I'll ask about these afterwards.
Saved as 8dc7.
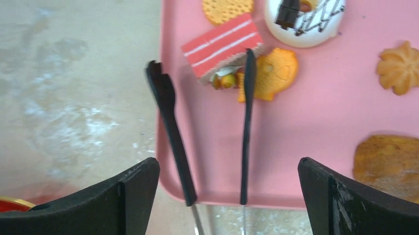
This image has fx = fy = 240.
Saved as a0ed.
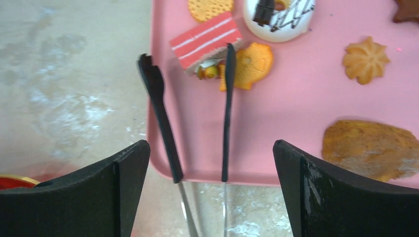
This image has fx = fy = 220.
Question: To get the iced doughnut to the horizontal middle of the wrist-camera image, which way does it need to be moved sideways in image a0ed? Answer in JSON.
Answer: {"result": "left"}

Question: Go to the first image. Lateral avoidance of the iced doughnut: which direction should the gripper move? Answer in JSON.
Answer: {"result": "left"}

